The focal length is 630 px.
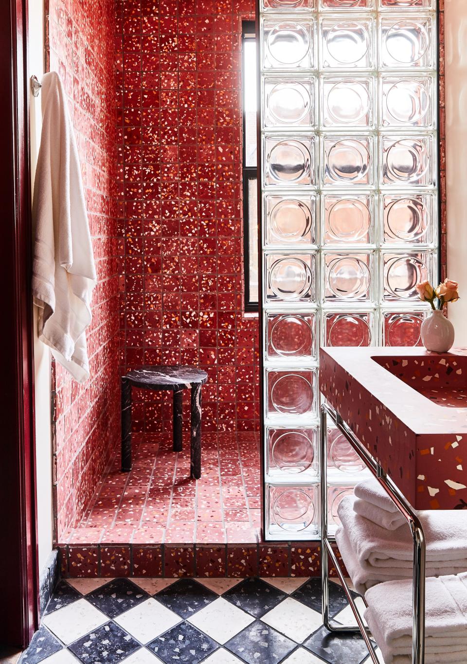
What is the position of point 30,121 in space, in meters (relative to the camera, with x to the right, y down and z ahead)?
(-0.66, -0.68, 2.04)

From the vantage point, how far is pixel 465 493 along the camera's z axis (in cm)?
99

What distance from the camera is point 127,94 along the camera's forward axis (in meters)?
3.82

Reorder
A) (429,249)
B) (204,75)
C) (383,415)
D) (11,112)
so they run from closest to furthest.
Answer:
(383,415), (11,112), (429,249), (204,75)

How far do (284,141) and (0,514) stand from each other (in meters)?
1.56

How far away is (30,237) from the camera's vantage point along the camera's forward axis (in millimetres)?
2039

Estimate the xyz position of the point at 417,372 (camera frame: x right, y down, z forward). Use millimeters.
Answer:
(510, 113, 1748)

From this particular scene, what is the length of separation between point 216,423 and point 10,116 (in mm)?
2539

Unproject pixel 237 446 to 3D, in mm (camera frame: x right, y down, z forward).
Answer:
(22, 691, 3791)

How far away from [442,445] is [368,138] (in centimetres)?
152

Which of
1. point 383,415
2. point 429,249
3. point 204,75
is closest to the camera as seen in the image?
point 383,415

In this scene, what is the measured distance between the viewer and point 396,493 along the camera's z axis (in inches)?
45.6

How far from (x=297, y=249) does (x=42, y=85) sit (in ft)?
3.36

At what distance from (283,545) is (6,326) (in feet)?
4.24

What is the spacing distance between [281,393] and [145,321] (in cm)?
180

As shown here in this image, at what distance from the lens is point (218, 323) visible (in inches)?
156

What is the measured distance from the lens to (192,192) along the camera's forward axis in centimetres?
387

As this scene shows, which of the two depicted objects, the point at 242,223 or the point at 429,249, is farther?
the point at 242,223

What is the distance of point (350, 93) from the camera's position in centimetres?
222

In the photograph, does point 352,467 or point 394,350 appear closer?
point 394,350

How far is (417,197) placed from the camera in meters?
2.24

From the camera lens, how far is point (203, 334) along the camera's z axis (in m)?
3.96
